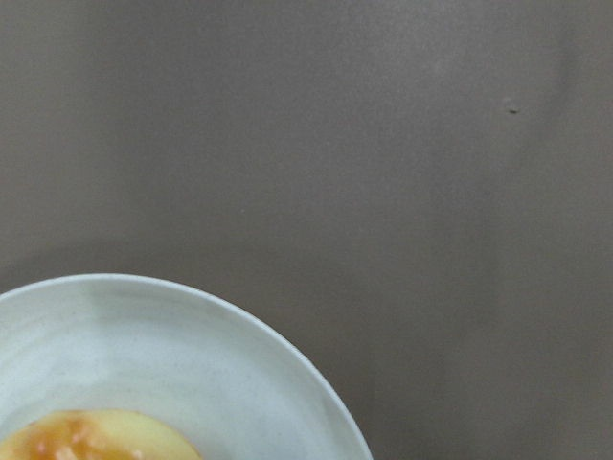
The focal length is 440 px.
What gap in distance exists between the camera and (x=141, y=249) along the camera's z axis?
0.20 m

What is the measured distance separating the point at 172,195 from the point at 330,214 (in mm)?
71

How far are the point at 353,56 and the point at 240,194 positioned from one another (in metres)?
0.08

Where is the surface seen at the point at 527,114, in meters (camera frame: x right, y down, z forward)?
(0.096, -0.050, 0.193)

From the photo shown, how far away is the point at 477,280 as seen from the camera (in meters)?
0.19

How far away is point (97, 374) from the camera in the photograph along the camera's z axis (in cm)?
19.1

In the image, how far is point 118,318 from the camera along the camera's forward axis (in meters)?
0.18

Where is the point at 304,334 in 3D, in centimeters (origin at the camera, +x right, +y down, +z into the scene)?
(-0.2, 4.7, 19.5)

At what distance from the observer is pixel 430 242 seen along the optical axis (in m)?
0.19

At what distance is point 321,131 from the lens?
196 millimetres

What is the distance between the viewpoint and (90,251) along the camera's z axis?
0.20 metres

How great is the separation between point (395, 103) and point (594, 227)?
0.332ft

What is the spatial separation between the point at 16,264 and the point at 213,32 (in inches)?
5.47

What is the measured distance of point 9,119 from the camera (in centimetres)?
20.2

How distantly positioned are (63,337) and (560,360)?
0.696 feet

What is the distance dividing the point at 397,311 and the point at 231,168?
0.10 m

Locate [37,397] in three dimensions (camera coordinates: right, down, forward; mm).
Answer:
(-116, 73, 190)

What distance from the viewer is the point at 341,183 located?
0.640 ft
